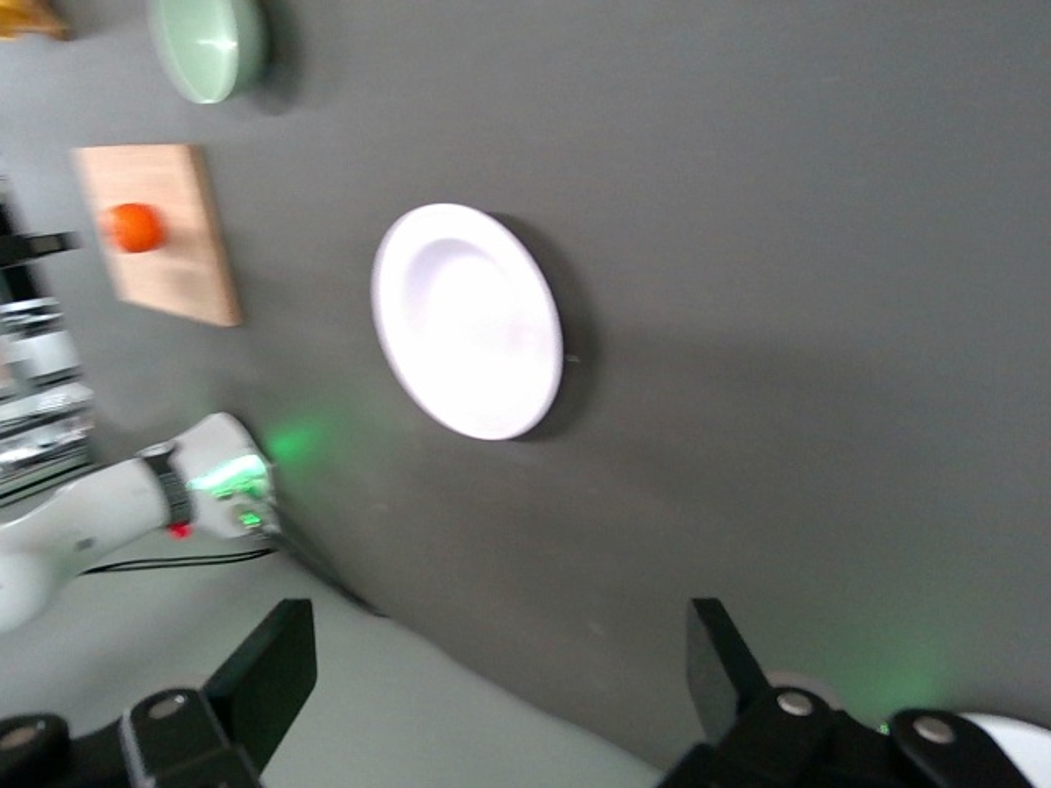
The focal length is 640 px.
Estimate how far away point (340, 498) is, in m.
0.89
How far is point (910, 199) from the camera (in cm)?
36.3
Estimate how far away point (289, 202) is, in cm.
71.9
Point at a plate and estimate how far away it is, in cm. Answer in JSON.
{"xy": [465, 316], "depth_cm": 60.1}
